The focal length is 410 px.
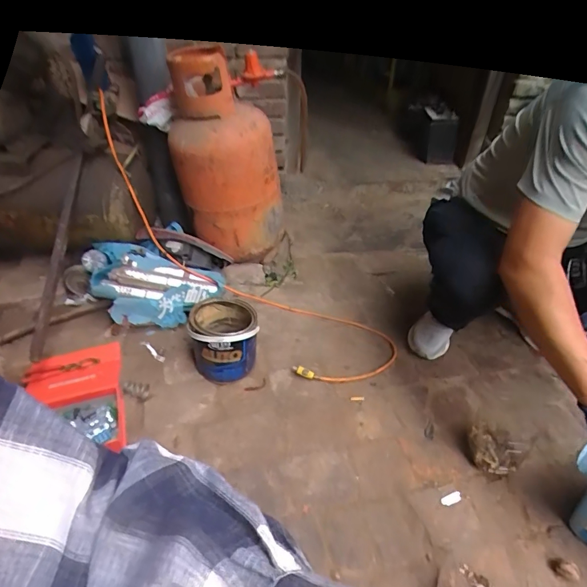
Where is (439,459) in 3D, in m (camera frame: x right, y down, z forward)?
(0.310, 0.351, 0.861)

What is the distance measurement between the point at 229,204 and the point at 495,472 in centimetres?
94.5

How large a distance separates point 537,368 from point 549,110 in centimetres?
60.5

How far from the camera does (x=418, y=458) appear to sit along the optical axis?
2.844ft

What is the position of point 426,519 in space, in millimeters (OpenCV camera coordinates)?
(251, 426, 765)

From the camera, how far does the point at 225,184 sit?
1.165 meters

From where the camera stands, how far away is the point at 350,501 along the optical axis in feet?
2.527

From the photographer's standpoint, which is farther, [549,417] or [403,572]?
[549,417]

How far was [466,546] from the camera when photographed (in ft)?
2.378

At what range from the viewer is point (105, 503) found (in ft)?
0.852

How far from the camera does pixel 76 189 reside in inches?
45.54

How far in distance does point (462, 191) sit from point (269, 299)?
0.633 m

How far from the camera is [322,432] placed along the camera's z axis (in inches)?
35.71

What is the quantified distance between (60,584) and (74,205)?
1.141 metres

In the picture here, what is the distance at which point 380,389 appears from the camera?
1013 millimetres

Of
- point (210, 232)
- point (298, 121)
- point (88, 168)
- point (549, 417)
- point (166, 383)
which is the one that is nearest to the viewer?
point (549, 417)

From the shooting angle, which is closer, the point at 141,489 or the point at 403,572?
the point at 141,489

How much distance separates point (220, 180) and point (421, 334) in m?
0.699

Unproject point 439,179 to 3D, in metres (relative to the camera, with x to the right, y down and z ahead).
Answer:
(0.591, -0.461, 1.646)

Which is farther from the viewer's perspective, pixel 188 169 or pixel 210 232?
pixel 210 232

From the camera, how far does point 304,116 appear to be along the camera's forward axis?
1827 millimetres

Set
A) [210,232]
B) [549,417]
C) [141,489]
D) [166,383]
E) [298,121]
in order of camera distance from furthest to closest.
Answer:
[298,121]
[210,232]
[166,383]
[549,417]
[141,489]

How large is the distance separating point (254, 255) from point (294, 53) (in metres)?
1.022
